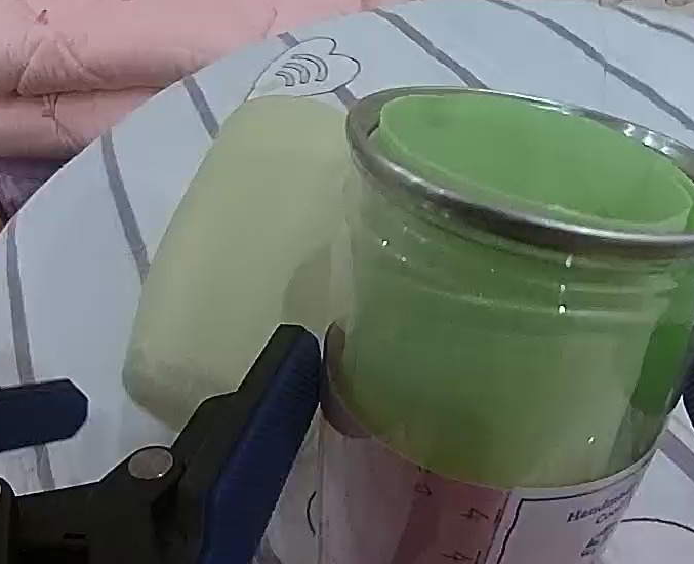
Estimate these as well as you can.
Please verify whether the lens is less than 0.04 m from the point at (205,484).
Options: No | Yes
No

Range to the point at (311,467)?
Options: 0.207 m | 0.119 m
0.207 m

please estimate depth for the point at (513,483)
Options: 0.619 m | 0.174 m | 0.328 m | 0.092 m
0.092 m

So how far is the point at (231,550) from the point at (513,483)?
Options: 0.027 m | 0.043 m
0.043 m

